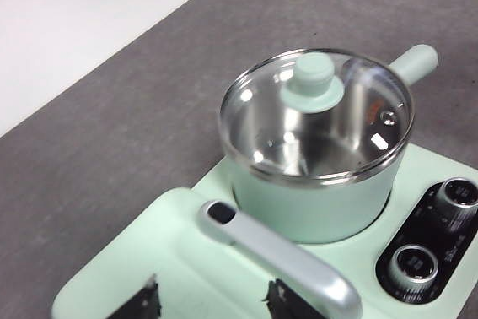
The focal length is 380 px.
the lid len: 6.1 in.
